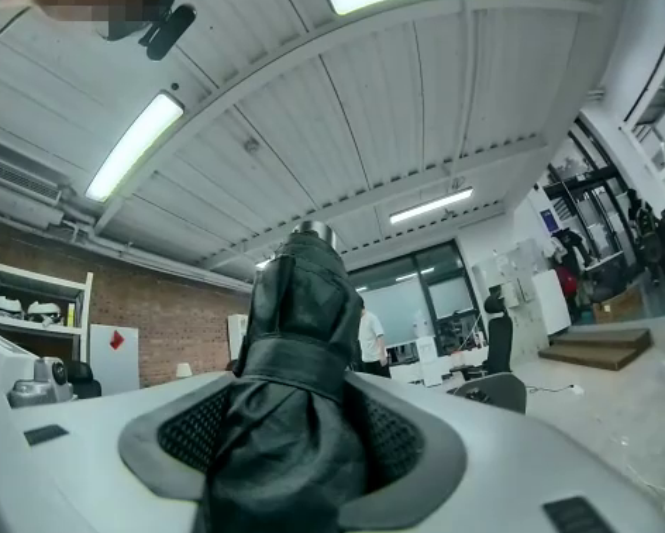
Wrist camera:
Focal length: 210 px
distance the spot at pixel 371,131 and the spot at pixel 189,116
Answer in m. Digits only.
1.64

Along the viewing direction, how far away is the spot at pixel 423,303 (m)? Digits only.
4.30

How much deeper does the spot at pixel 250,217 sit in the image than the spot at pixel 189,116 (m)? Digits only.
1.64

